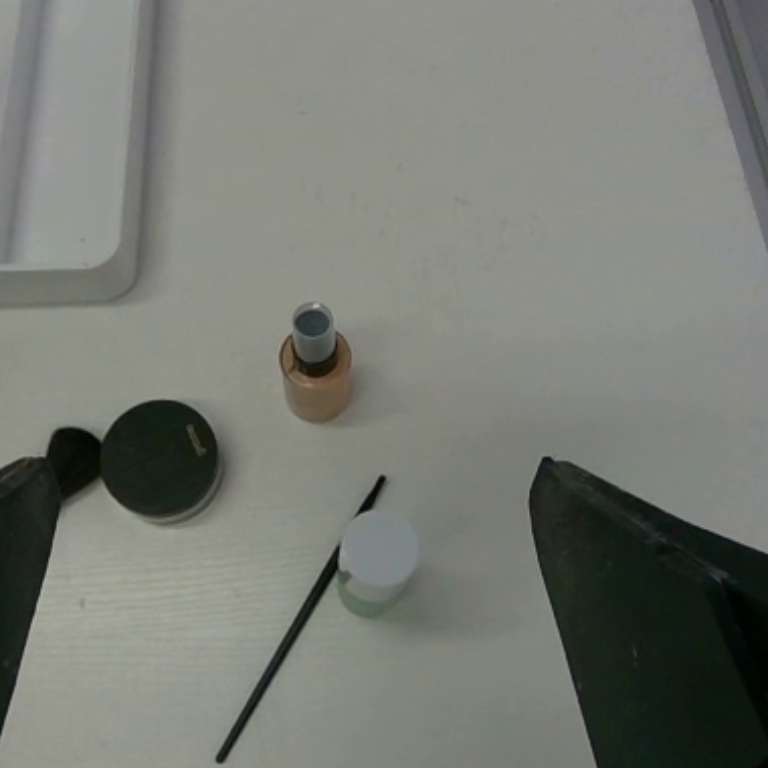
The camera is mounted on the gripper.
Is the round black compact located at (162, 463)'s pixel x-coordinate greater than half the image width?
no
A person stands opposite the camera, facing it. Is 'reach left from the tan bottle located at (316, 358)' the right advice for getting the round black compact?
no
